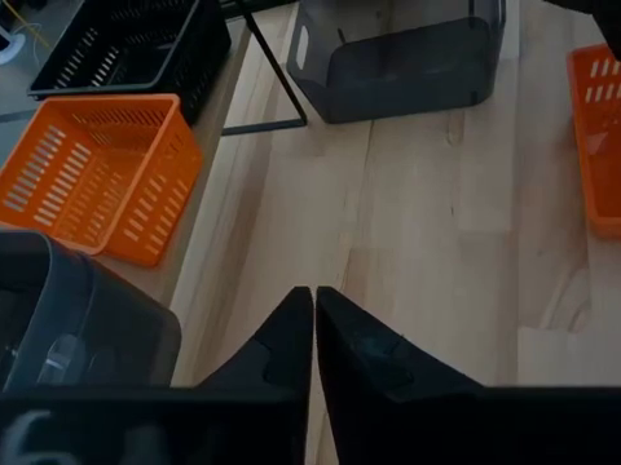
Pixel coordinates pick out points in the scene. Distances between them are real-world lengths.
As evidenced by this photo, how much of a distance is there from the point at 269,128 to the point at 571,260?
339mm

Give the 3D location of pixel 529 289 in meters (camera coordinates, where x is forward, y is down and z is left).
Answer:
(0.341, 0.045, -0.172)

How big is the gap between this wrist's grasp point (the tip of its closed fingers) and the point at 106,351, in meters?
0.14

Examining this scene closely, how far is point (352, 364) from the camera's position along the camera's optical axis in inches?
2.89

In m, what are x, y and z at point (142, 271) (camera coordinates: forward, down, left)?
(0.274, 0.027, 0.113)

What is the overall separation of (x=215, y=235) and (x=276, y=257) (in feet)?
0.28

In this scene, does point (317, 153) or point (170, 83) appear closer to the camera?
point (170, 83)

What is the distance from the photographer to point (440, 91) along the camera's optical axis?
1.369 feet

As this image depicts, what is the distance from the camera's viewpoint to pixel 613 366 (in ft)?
0.99

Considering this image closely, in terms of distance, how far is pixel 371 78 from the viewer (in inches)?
19.20

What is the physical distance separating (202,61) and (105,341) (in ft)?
0.72

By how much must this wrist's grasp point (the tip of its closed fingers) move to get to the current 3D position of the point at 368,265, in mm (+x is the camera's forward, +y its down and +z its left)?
(283, 10, -50)

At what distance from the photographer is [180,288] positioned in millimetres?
452

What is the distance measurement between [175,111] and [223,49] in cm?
10.8

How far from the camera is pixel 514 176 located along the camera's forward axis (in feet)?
1.26

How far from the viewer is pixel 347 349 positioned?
7.6 cm

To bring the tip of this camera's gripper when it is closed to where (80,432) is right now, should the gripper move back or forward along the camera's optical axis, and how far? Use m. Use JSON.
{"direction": "back", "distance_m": 0.078}

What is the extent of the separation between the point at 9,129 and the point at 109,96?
3.04 metres

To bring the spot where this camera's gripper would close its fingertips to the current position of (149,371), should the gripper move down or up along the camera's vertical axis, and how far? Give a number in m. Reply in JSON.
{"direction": "down", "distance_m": 0.061}

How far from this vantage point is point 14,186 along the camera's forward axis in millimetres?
308

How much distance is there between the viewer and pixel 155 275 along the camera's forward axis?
27.4 cm

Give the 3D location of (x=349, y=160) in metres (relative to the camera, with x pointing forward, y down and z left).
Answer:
(0.450, -0.076, -0.041)

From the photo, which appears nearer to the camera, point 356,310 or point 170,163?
point 356,310

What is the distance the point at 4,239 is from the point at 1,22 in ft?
13.94

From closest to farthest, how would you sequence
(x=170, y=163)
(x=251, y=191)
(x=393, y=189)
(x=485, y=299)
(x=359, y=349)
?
1. (x=359, y=349)
2. (x=170, y=163)
3. (x=485, y=299)
4. (x=393, y=189)
5. (x=251, y=191)

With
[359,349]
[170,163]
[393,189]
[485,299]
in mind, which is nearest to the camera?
[359,349]

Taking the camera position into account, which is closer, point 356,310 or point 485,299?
point 356,310
